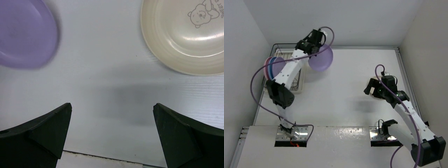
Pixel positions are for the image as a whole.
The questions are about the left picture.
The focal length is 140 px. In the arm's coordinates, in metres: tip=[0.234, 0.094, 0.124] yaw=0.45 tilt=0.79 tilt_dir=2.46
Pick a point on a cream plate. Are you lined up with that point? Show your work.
Cream plate: at (185, 39)
Going straight down, the gripper lands at: (139, 86)
Gap right in the image ≈ 0.078 m
Gap up in the image ≈ 0.087 m
Image right, in the arm's axes = (cos(yaw), sin(yaw)) = (cos(0.45), sin(0.45)) = (0.900, 0.435)
Image up, in the arm's axes = (-sin(yaw), cos(yaw)) = (-0.435, 0.900)
Move = gap right · image right + gap up · image up = 0.078 · (0.900, 0.435) + 0.087 · (-0.435, 0.900) = (0.032, 0.112) m
New position = tip + move = (0.234, 0.094) + (0.032, 0.112) = (0.266, 0.206) m
Distance to move = √(0.032² + 0.112²) = 0.116 m
Lined up (within 0.02 m)? 0.116 ≥ 0.02, so no
